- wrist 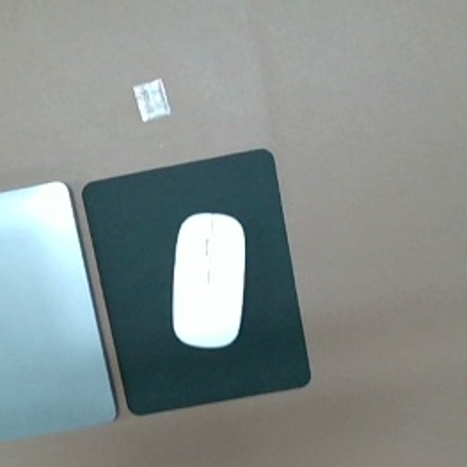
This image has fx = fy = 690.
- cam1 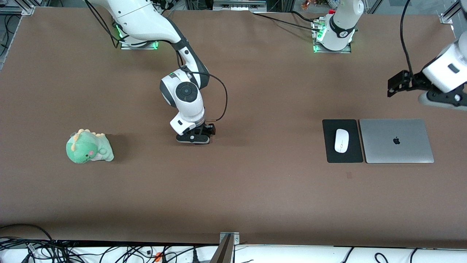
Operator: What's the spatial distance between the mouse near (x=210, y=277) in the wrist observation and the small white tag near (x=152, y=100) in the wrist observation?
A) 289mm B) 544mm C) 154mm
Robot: C
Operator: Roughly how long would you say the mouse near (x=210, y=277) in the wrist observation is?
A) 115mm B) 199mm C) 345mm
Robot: A
